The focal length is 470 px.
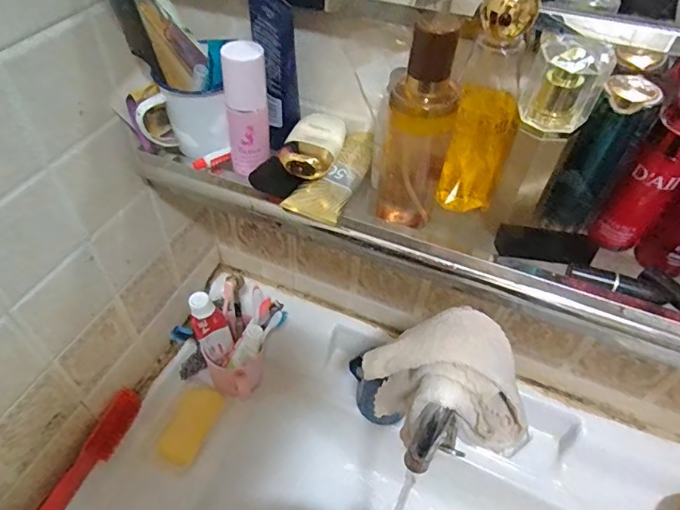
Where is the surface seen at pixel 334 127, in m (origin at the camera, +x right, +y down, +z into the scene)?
(-0.006, -0.124, 0.456)

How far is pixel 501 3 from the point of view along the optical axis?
319 millimetres

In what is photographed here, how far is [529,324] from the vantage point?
0.595 meters

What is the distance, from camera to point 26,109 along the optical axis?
381mm

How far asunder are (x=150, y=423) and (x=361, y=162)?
0.475m

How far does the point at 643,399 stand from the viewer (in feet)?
1.983

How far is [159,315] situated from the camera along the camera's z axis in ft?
2.189

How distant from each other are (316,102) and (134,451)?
0.517m

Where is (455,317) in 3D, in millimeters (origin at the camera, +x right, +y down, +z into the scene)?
(101, 55, 415)

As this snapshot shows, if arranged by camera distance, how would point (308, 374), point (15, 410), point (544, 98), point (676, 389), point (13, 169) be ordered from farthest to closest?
point (308, 374) → point (676, 389) → point (15, 410) → point (13, 169) → point (544, 98)

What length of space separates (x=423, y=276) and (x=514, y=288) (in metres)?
0.205

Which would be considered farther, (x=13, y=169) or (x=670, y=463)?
(x=670, y=463)

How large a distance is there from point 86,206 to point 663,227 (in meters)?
0.526

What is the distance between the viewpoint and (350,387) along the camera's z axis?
746 mm

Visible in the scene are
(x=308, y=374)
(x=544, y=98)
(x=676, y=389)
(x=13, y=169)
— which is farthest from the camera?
(x=308, y=374)

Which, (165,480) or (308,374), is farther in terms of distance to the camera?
(308,374)

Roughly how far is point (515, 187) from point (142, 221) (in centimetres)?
41.2

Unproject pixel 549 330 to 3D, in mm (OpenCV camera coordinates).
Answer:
(258, 93, 591)

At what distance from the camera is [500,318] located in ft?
1.991

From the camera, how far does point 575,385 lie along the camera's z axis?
2.103 feet

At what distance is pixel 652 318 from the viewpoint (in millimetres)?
369

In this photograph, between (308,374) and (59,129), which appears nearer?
(59,129)

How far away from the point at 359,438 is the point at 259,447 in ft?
0.520
